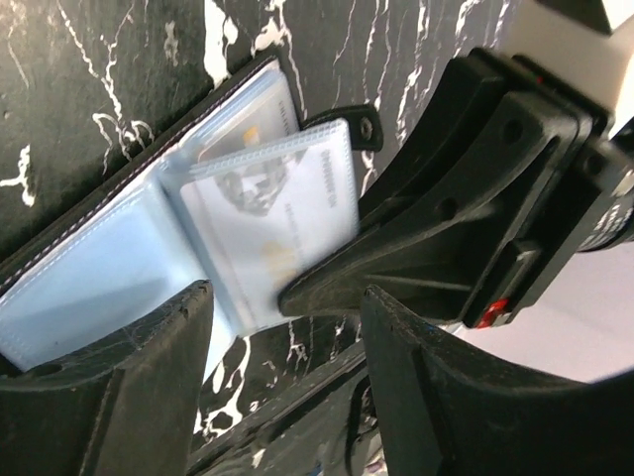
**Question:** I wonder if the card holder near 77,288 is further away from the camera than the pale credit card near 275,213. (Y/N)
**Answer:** N

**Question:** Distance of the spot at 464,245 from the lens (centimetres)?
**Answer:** 17.5 cm from the camera.

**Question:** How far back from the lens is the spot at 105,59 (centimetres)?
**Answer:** I'd say 12.3 cm.

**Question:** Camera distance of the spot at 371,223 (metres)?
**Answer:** The spot at 371,223 sits about 0.175 m away.

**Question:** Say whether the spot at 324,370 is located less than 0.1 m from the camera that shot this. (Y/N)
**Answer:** N

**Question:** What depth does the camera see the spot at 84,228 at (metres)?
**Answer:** Depth: 0.122 m.

